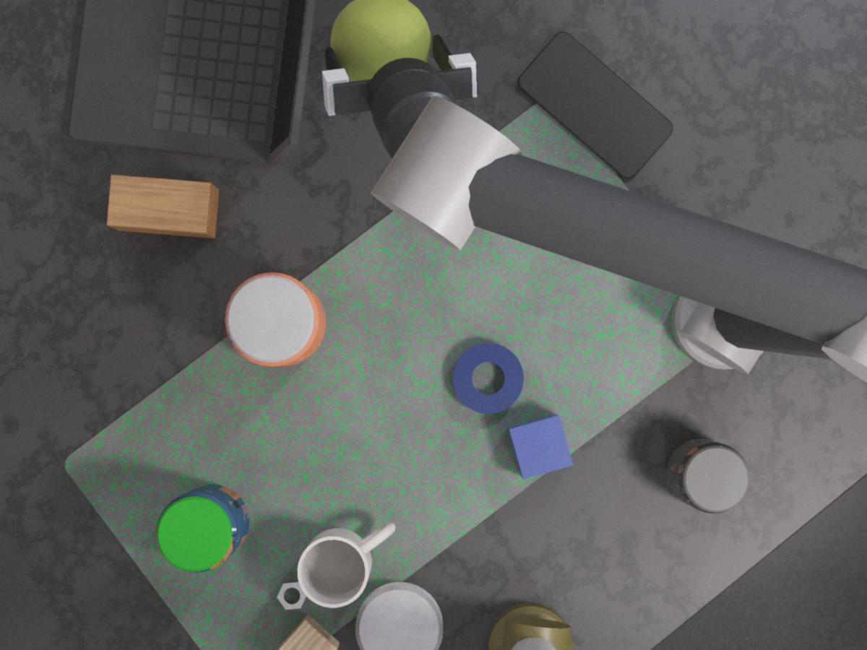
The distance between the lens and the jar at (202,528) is 1.64m.
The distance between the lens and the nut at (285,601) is 1.77m.
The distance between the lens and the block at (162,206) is 1.72m.
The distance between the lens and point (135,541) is 1.78m.
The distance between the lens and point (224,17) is 1.78m.
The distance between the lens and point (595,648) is 1.78m.
